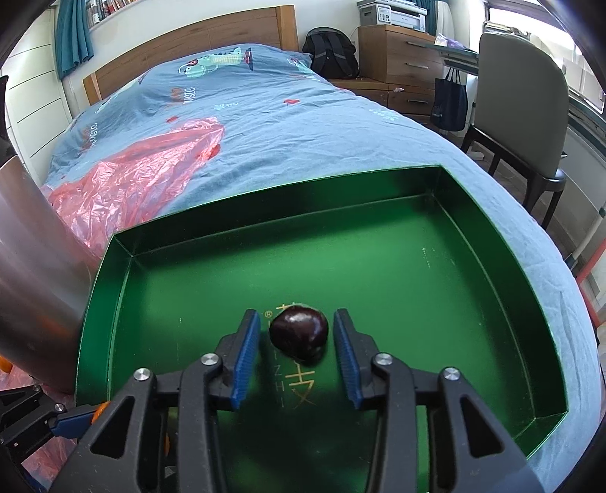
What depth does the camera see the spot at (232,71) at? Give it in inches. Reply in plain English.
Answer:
The camera sees the spot at (232,71) at a depth of 31.5 in.
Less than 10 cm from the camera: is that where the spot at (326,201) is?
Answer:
No
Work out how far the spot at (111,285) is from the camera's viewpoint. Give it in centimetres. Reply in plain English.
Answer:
Relative to the camera, the spot at (111,285) sits at a depth of 14.8 cm.
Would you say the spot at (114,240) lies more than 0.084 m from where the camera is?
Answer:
Yes
